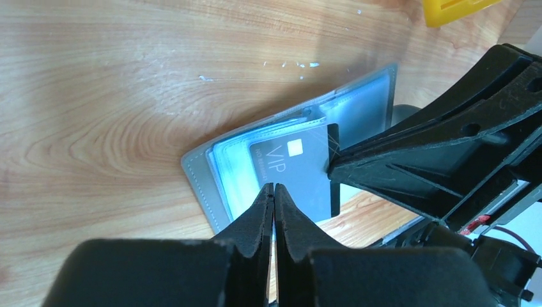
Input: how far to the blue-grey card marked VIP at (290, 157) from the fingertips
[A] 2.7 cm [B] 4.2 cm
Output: A
